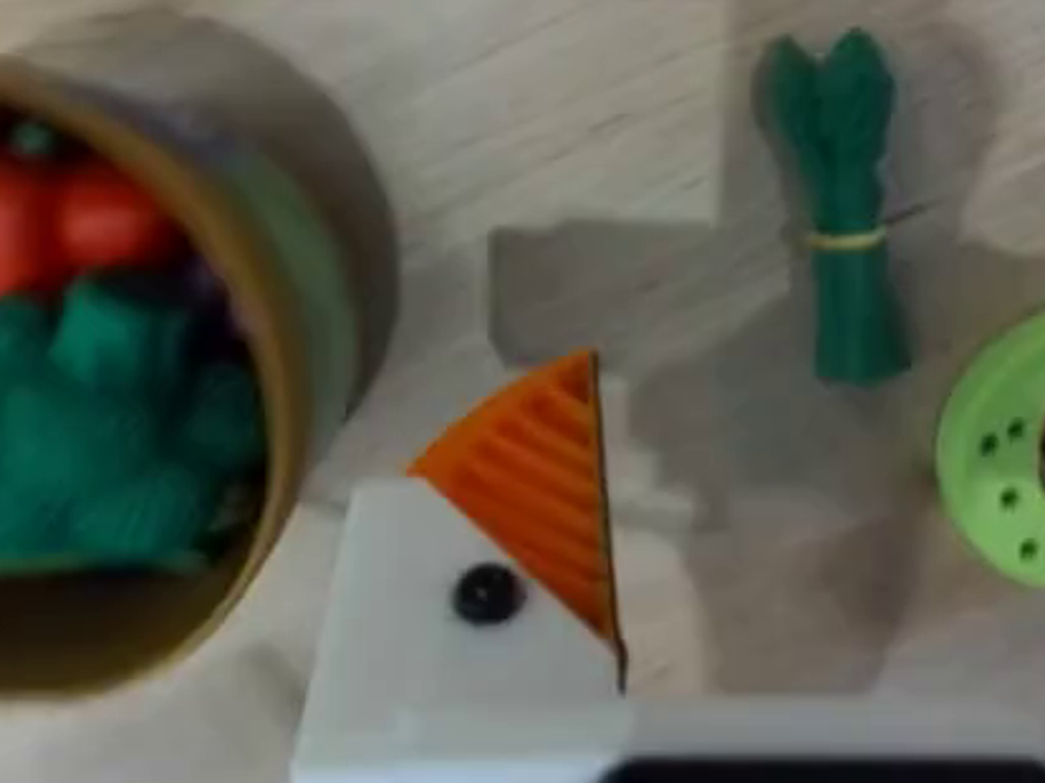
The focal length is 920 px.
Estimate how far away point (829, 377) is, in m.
0.272
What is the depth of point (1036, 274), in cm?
27.8
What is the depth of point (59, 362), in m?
0.188
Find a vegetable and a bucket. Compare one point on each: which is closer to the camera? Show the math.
Vegetable: pixel (841, 200), depth ≈ 25.1 cm
Bucket: pixel (301, 266), depth ≈ 21.2 cm
Compare the depths: 21.2 < 25.1
Closer: bucket
